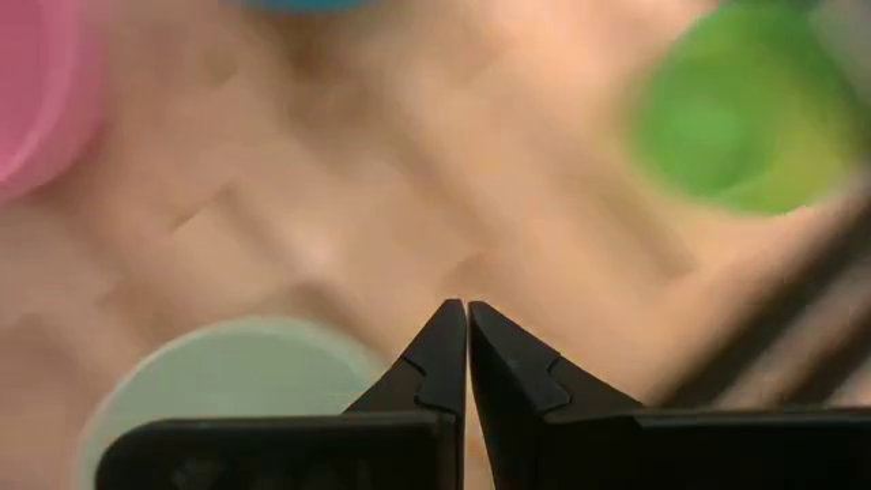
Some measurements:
1. Before approaching the pink round plastic bowl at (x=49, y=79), how far must I move horizontally and vertically to be lined up?
(1) left: 225mm; down: 55mm
(2) right: 225mm; up: 55mm
(3) left: 225mm; up: 55mm
(4) right: 225mm; down: 55mm
3
2. Ignoring left-right and up-down, how far ahead of the fingers along the tool axis is the pink round plastic bowl?
(1) 492mm
(2) 285mm
(3) 165mm
3
